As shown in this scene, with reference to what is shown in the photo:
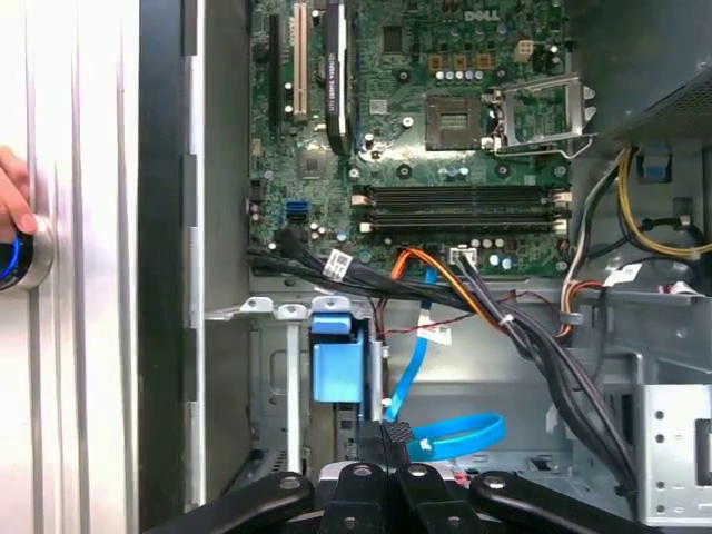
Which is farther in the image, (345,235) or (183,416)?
(345,235)

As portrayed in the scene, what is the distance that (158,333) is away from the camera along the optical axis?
0.186 metres

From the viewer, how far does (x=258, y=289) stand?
1.138 feet

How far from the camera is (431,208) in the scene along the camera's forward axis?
33.1 centimetres

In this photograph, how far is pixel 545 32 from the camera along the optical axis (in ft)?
1.099

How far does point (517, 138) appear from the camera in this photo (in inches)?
13.16

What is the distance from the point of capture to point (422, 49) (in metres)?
0.340

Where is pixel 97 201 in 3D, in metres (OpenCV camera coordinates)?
(-0.217, -0.059, 0.370)

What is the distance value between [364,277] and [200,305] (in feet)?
0.357

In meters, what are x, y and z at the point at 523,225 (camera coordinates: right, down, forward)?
(0.125, -0.034, 0.323)

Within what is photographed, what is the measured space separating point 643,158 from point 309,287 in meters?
0.279

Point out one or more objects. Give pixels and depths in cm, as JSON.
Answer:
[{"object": "motherboard", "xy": [445, 124], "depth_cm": 33.7}]

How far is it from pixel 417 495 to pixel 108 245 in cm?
35.5

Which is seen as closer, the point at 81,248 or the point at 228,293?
the point at 228,293

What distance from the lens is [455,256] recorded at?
1.029 ft

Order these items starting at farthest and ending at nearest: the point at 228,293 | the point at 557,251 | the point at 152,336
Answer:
1. the point at 557,251
2. the point at 228,293
3. the point at 152,336

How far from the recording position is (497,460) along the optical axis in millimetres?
345

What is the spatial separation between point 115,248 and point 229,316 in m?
0.224
